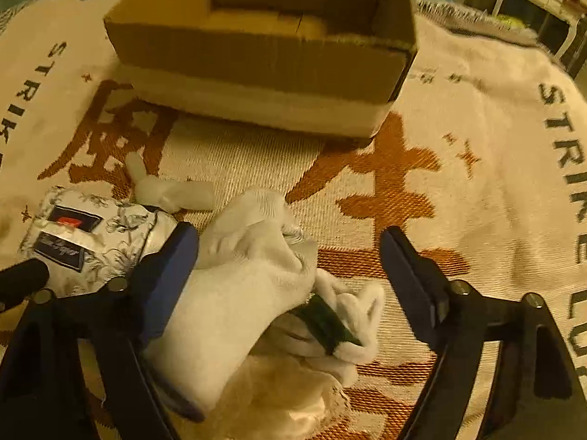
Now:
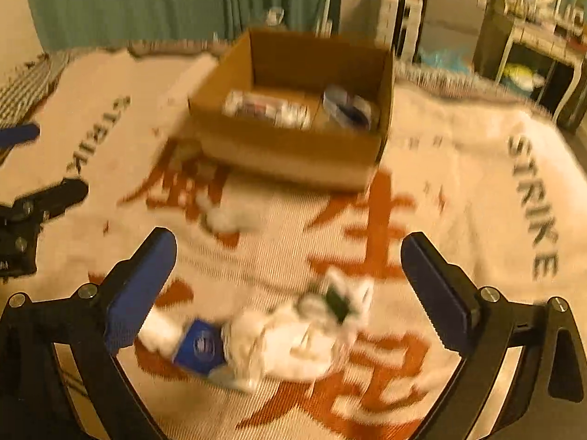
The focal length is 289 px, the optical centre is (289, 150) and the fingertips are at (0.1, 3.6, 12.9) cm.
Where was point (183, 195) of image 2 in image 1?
[112, 159]
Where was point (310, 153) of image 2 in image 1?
[293, 86]
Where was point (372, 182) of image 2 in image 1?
[379, 130]
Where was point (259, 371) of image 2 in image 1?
out of view
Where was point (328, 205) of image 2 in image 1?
[315, 164]
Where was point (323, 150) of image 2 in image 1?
[313, 80]
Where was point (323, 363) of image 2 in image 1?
[313, 411]
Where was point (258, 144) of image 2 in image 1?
[213, 77]
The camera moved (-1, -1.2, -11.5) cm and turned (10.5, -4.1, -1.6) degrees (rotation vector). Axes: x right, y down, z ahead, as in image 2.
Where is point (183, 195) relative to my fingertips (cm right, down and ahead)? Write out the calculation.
In image 1: (112, 159)
Lens distortion: too large to triangulate
Depth by eye ≈ 34.9 cm
Right of the camera ≈ -13.5 cm
Down from the camera ≈ 5.7 cm
From the fingertips = (right, down, depth) − fingertips = (-13.5, 5.7, 34.9) − (0.1, 3.6, 12.9) = (-13.6, 2.1, 22.0) cm
Would closing now pinch that exact spot? no
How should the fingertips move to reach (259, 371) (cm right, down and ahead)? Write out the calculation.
In image 1: out of view, so can't triangulate
Depth by eye ≈ 17.5 cm
Right of the camera ≈ -2.3 cm
Down from the camera ≈ 17.3 cm
From the fingertips = (right, down, depth) − fingertips = (-2.3, 17.3, 17.5) − (0.1, 3.6, 12.9) = (-2.4, 13.7, 4.6) cm
Would closing now pinch that exact spot? no
